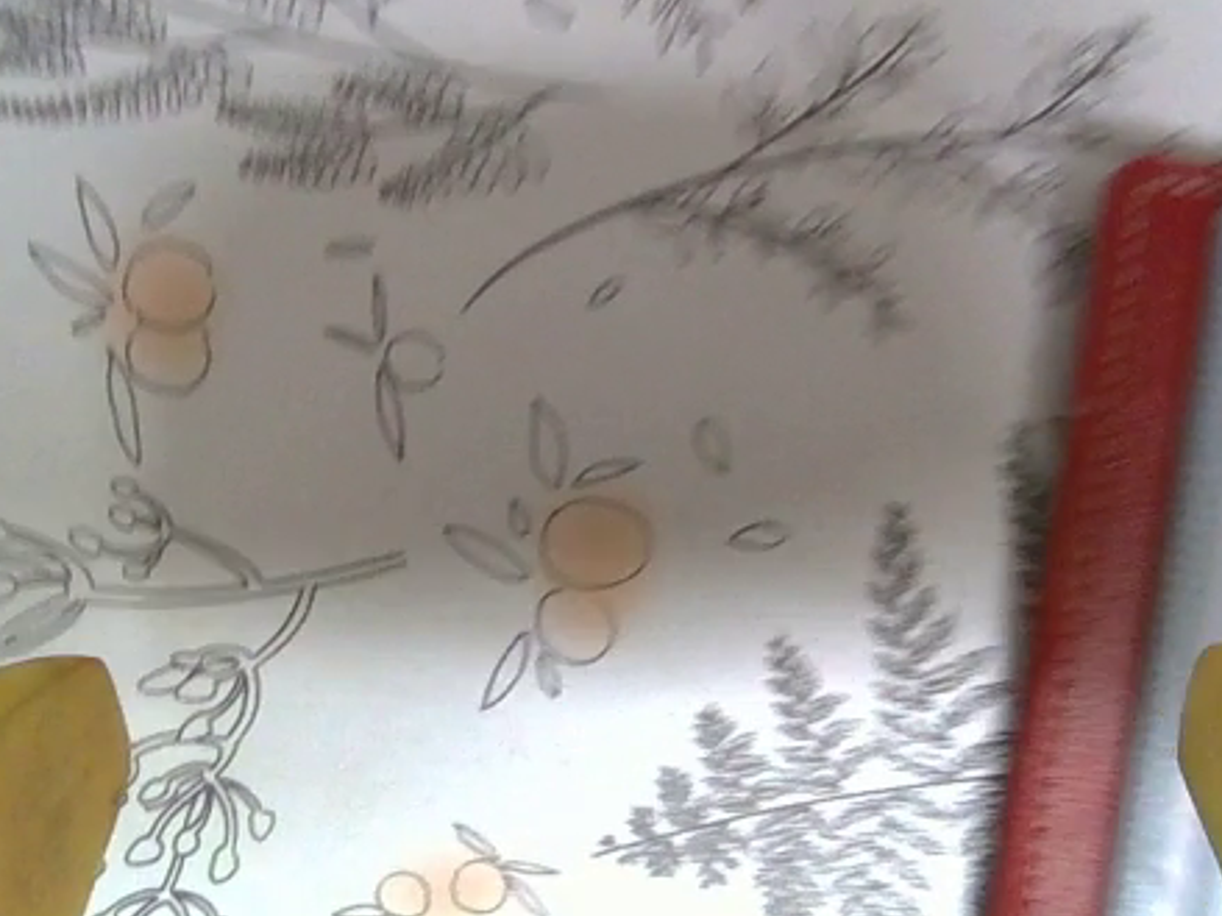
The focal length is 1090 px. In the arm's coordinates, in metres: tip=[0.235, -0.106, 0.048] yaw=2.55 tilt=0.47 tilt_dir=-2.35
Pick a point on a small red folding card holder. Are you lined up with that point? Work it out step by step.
Small red folding card holder: at (1159, 224)
Spot straight below the gripper: (627, 594)
Offset right in the image ≈ 0.063 m
Offset up in the image ≈ 0.043 m
Image right, in the arm's axes = (cos(yaw), sin(yaw)) = (cos(2.55), sin(2.55)) = (-0.830, 0.558)
Image up, in the arm's axes = (-sin(yaw), cos(yaw)) = (-0.558, -0.830)
Move = offset right × image right + offset up × image up = 0.063 × (-0.830, 0.558) + 0.043 × (-0.558, -0.830) = (-0.076, -0.001) m
New position = tip + move = (0.235, -0.106) + (-0.076, -0.001) = (0.159, -0.107) m
Length of the move = √((-0.076)² + (-0.001)²) = 0.076 m
Lined up (within 0.02 m)? 0.076 ≥ 0.02, so no
